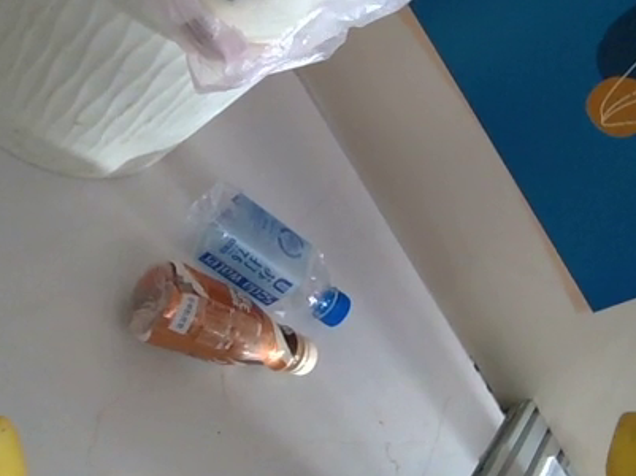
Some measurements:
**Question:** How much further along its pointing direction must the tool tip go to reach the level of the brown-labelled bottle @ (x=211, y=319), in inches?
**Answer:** Around 11.5 inches to go.

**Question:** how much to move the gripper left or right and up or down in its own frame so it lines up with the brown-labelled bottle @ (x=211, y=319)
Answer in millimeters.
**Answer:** It's 68 millimeters left and 183 millimeters down in the gripper's frame.

